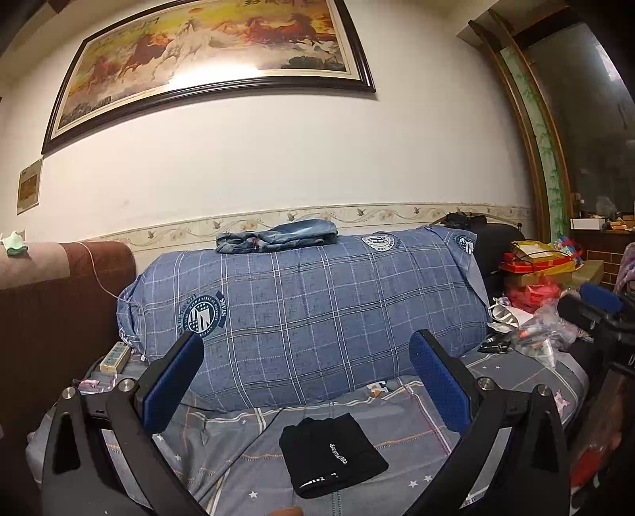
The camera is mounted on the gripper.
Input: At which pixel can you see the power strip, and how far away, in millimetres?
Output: (115, 356), 526 millimeters
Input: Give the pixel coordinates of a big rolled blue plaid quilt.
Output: (310, 314)
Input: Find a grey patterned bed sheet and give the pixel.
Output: (401, 433)
